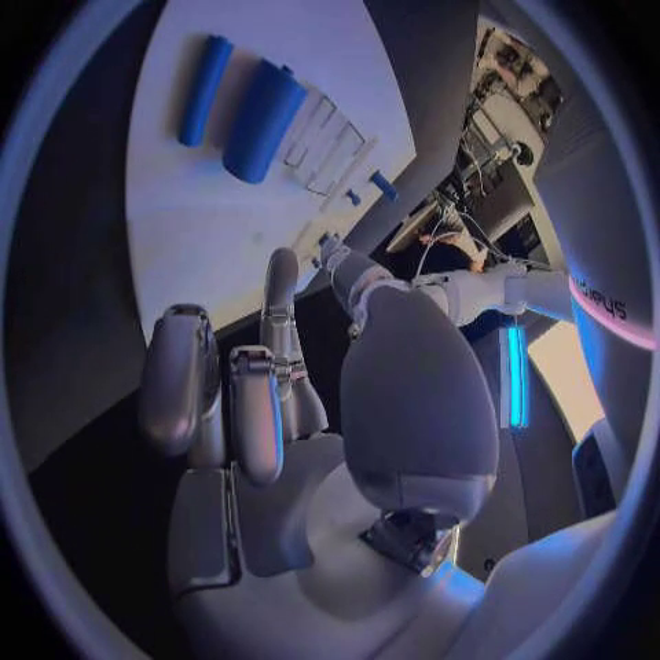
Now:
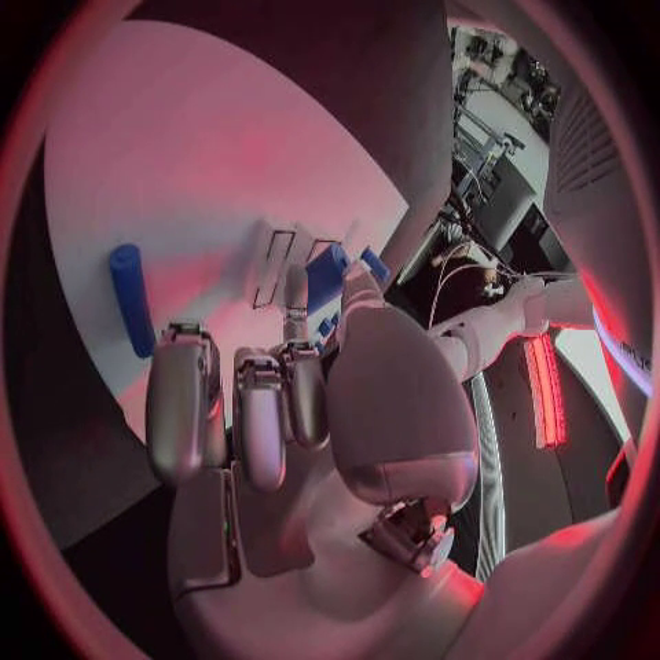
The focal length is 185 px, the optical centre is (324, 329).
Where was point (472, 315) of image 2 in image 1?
[457, 275]
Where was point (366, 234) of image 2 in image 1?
[378, 159]
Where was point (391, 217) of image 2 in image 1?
[403, 156]
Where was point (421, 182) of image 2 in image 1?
[431, 139]
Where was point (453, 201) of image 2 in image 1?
[454, 182]
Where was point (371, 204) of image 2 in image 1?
[389, 131]
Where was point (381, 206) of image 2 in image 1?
[395, 139]
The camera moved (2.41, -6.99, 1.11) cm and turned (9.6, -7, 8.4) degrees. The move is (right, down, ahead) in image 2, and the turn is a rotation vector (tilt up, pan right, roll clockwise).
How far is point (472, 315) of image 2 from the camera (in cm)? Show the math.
In image 1: (457, 275)
Lens distortion: too large to triangulate
Depth ≈ 34.0 cm
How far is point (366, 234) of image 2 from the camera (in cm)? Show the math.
In image 1: (378, 159)
Lens distortion: too large to triangulate
Depth ≈ 22.9 cm
